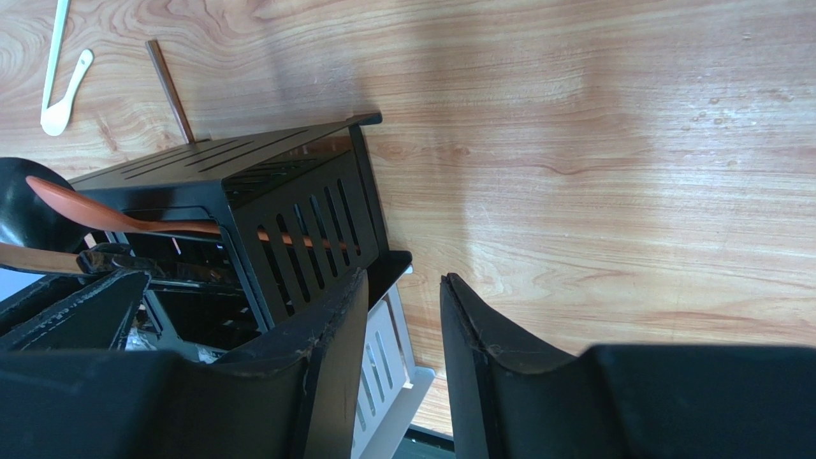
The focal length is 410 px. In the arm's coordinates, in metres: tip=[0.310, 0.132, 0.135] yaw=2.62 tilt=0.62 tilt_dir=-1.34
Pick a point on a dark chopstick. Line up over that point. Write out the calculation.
Dark chopstick: at (170, 91)
Where the gripper would land: (491, 176)
Error right in the picture ≈ -0.270 m
Error up in the picture ≈ 0.039 m
Picture right, in the arm's axes = (cos(yaw), sin(yaw)) = (cos(2.62), sin(2.62)) = (-0.867, 0.498)
Picture up, in the arm's axes = (-sin(yaw), cos(yaw)) = (-0.498, -0.867)
Move = error right · picture right + error up · picture up = -0.270 · (-0.867, 0.498) + 0.039 · (-0.498, -0.867) = (0.215, -0.168) m
New position = tip + move = (0.310, 0.132) + (0.215, -0.168) = (0.525, -0.036) m
Distance to move = √(0.215² + (-0.168)²) = 0.273 m
Lined up before moving (within 0.02 m)? 0.273 ≥ 0.02, so no
